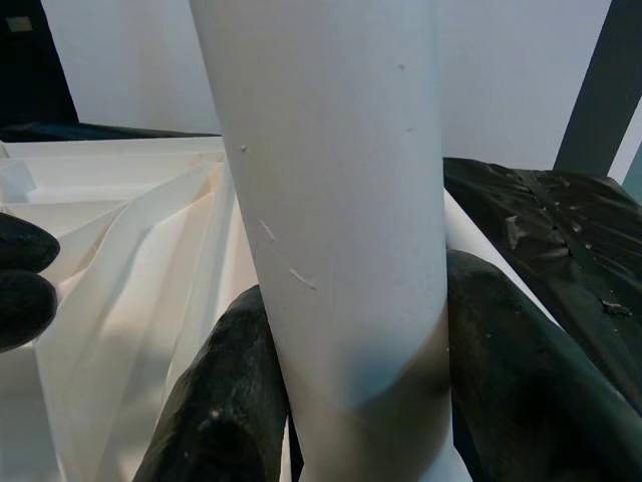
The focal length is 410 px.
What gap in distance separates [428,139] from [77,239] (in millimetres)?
253

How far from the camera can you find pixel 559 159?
1.830 feet

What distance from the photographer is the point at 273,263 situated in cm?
6.5

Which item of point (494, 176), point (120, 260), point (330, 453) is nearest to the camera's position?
point (330, 453)

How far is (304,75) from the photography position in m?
0.054

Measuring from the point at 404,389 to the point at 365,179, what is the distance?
3.7cm

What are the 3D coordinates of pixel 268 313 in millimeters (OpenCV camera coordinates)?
(-9, 14, 72)

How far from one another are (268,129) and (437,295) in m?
0.039

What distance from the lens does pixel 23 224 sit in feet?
0.375

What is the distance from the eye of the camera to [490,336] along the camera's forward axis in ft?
0.204

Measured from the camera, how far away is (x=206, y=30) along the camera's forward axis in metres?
0.058

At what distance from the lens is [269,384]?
6.9cm

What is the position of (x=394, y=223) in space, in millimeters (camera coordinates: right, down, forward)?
(11, -2, 60)

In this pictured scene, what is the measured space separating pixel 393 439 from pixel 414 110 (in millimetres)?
56

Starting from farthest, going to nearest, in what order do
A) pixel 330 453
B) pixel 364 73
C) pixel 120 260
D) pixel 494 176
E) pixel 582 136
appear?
1. pixel 582 136
2. pixel 494 176
3. pixel 120 260
4. pixel 330 453
5. pixel 364 73

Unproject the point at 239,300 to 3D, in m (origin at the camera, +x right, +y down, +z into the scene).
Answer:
(-0.015, 0.012, 0.077)

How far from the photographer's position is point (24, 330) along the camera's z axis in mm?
102

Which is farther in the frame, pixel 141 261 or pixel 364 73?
pixel 141 261

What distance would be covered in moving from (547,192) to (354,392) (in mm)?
355

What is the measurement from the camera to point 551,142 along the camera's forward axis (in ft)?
1.828

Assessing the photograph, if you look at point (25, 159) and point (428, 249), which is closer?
point (428, 249)
